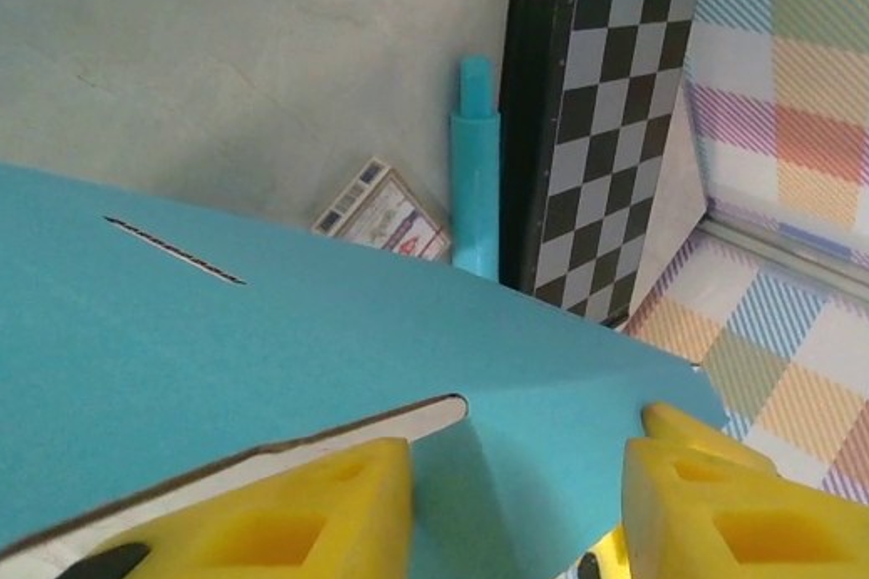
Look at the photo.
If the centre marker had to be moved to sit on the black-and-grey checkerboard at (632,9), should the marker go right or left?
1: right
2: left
1: right
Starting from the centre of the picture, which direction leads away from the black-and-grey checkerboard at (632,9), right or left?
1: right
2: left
2: left
